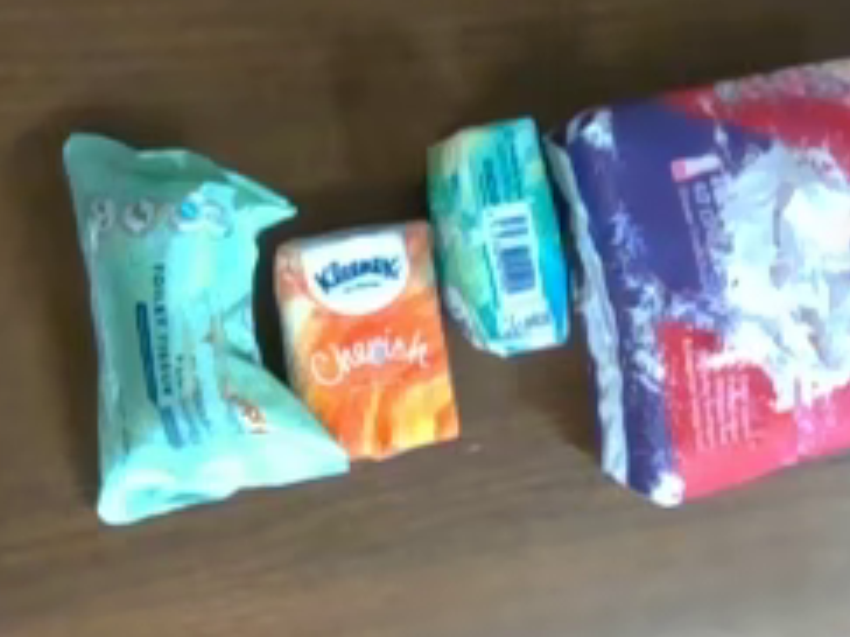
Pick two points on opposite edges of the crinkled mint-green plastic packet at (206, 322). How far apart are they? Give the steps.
Real span ≈ 11.1 cm
Edge pixels: (190, 155), (224, 496)
Span in pixels = √((224 − 190)² + (496 − 155)²) = 343 px
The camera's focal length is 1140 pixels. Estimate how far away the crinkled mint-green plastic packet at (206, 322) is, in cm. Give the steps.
Depth = focal length × real span ÷ span in pixels = 1140 × 11.1 ÷ 343 = 36.9 cm
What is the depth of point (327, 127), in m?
0.40
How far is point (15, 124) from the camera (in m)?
0.38
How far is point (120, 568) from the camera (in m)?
0.39
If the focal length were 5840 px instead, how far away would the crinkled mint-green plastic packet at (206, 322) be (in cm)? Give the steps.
Depth = focal length × real span ÷ span in pixels = 5840 × 11.1 ÷ 343 = 189.0 cm
